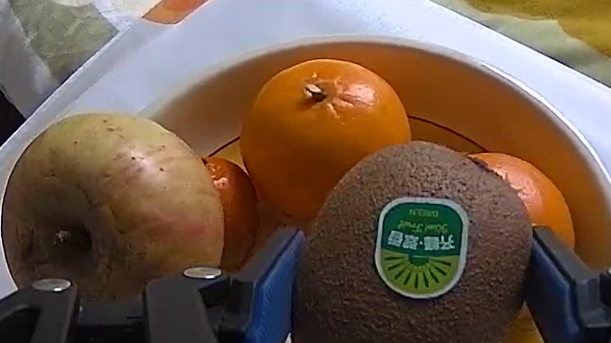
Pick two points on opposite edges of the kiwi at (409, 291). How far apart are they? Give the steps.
Actual span ≈ 4.1 cm
Endpoints: (307, 241), (503, 338)
Span in the image = √((503 − 307)² + (338 − 241)²) = 219 px
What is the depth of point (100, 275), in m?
0.171
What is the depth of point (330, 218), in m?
0.129
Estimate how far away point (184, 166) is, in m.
0.190
